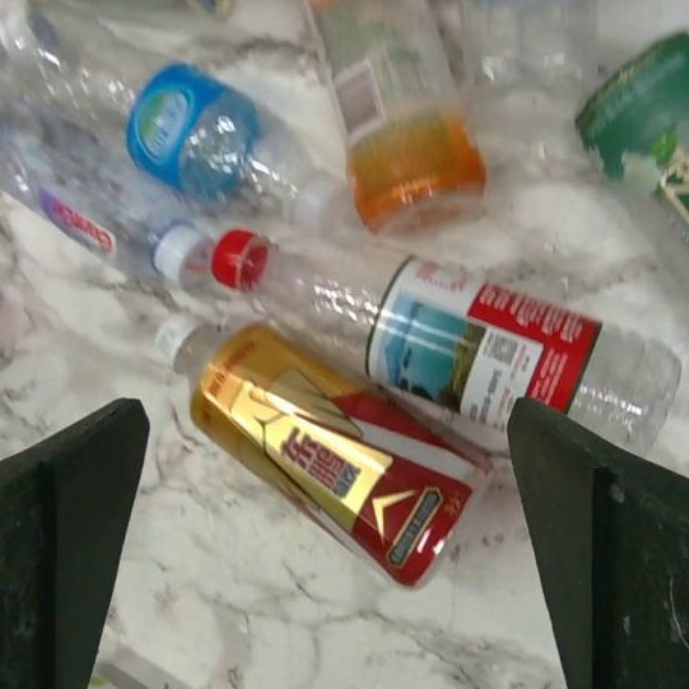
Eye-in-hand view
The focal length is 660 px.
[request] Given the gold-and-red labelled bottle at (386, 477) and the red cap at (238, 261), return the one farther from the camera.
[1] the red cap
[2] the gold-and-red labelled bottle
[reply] 1
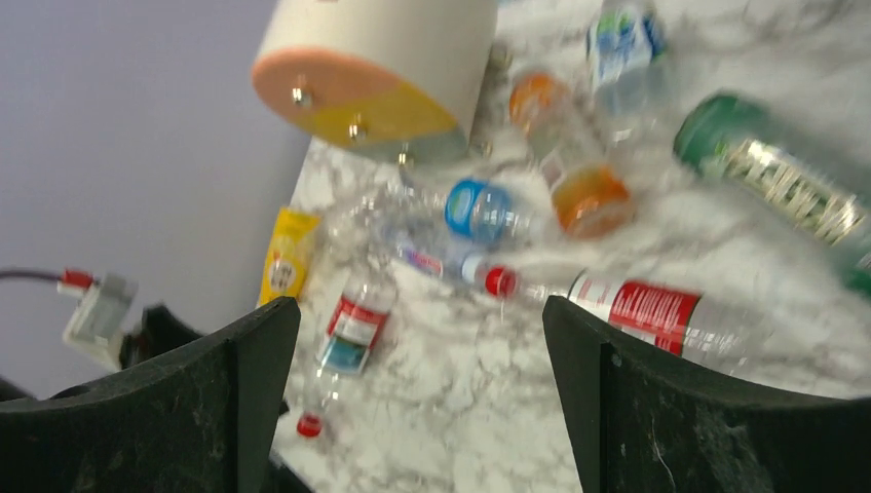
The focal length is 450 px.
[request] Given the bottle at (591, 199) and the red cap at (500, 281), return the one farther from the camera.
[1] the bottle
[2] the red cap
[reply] 2
